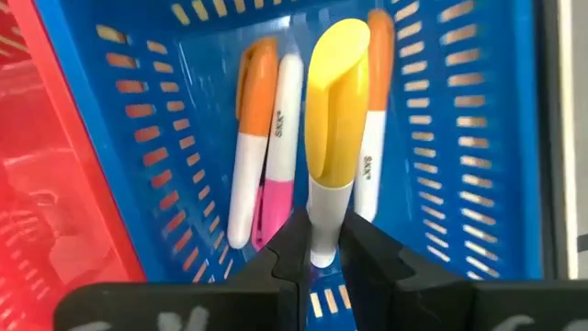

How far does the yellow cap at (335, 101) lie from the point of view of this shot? around 62 mm
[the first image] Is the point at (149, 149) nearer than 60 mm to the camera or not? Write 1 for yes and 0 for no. 0
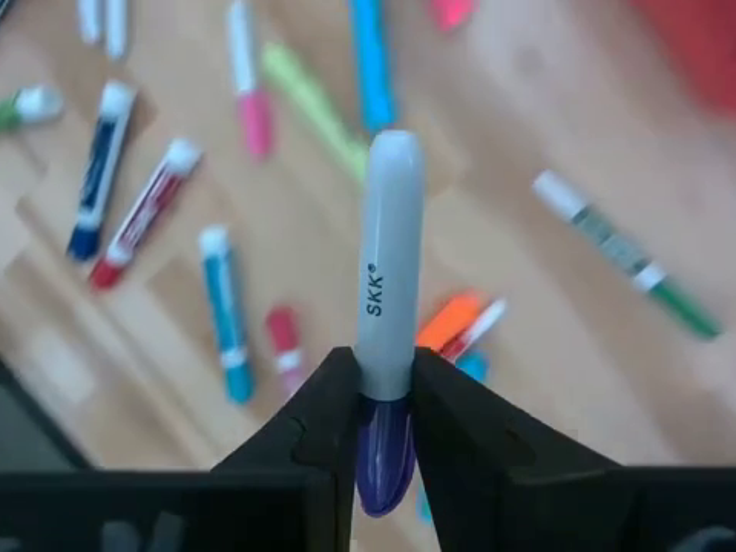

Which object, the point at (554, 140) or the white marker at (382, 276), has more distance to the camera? the point at (554, 140)
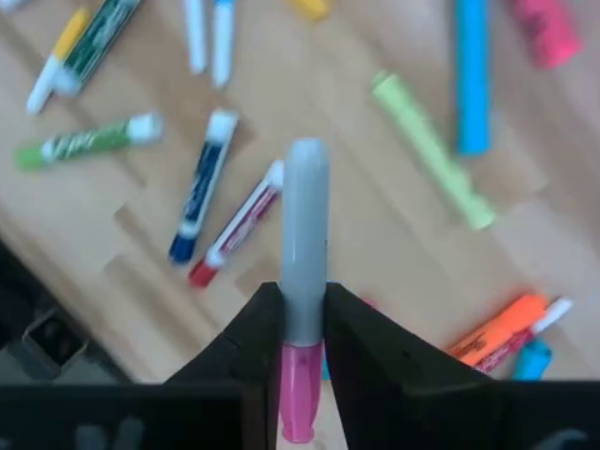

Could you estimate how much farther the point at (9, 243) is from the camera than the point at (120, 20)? around 71 mm
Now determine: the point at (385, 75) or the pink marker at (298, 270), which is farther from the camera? the point at (385, 75)
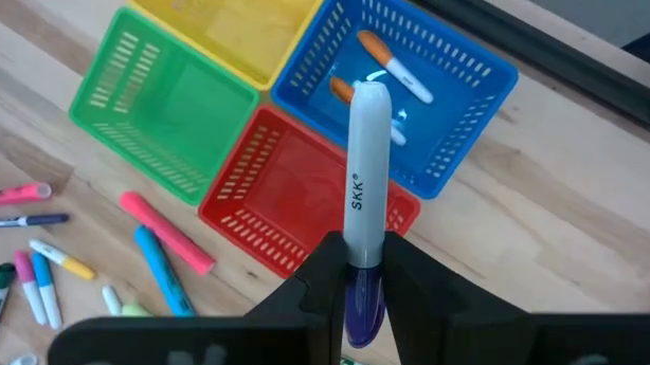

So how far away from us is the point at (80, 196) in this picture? around 381 mm
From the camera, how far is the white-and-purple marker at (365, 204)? around 90 mm
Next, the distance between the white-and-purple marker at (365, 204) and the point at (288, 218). around 252 mm
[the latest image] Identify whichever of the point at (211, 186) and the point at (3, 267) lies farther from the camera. the point at (3, 267)
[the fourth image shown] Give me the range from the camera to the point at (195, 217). around 356 mm
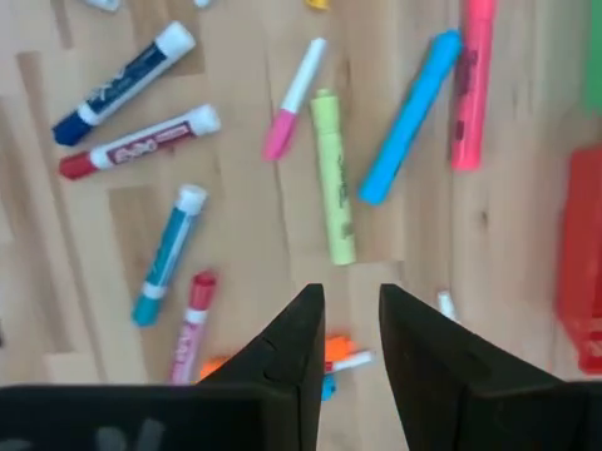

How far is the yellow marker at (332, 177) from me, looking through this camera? around 278 mm
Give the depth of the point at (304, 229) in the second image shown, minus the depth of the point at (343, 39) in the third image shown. 53 mm
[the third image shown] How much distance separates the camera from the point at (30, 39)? around 277 mm
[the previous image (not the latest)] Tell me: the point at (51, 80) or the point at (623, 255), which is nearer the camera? the point at (623, 255)
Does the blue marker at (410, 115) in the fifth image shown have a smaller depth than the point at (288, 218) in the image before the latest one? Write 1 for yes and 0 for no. 1
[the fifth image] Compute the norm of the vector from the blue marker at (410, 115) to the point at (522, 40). around 88 mm
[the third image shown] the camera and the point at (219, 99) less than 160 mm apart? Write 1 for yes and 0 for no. 0
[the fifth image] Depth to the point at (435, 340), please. around 72 mm
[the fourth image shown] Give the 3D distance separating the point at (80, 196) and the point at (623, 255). around 533 mm
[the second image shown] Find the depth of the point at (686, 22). around 266 mm
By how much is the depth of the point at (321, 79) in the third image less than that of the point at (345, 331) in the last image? 53 mm
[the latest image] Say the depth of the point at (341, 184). around 279 mm
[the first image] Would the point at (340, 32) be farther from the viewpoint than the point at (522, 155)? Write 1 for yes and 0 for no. 0
